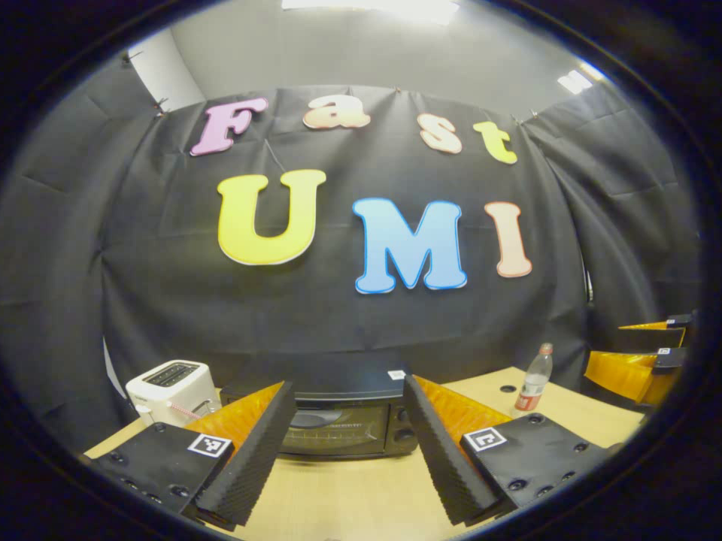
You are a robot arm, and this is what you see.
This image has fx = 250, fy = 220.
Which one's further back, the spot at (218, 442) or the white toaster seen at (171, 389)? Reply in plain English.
As for the spot at (218, 442) and the white toaster seen at (171, 389), the farther away is the white toaster seen at (171, 389).

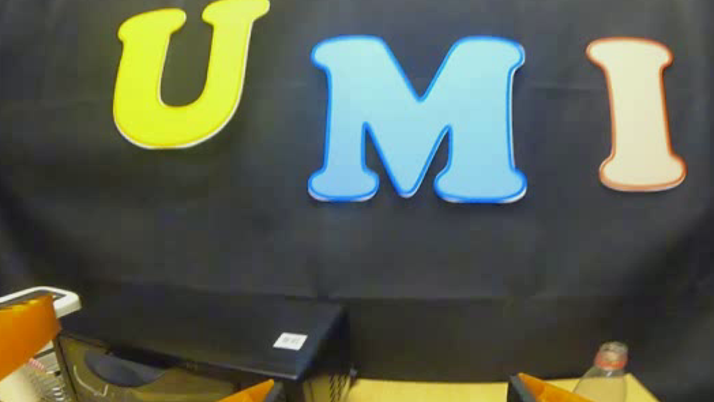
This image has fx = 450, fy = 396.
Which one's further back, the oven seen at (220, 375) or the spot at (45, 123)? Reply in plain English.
As for the oven seen at (220, 375) and the spot at (45, 123), the farther away is the spot at (45, 123).

